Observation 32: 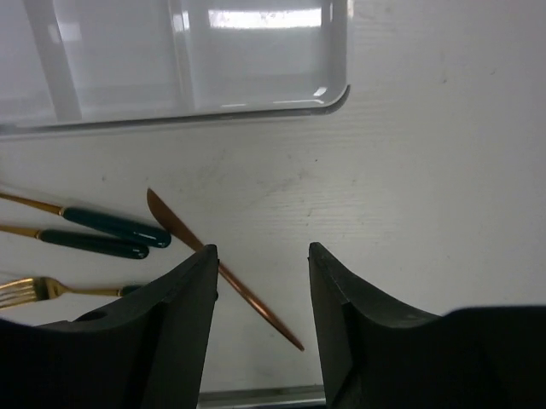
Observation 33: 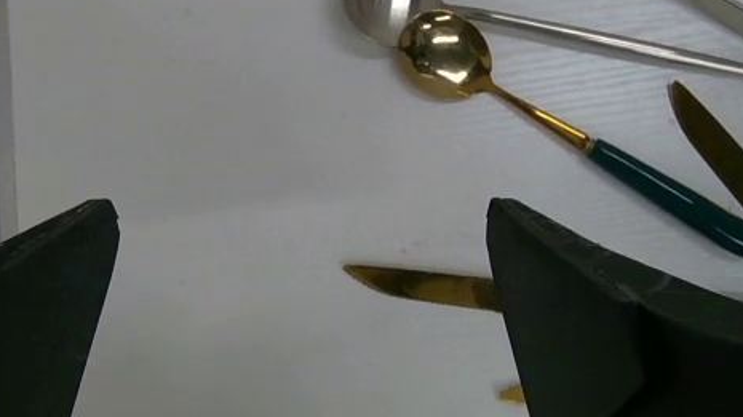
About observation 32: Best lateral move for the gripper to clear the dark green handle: right.
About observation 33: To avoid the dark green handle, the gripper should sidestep left.
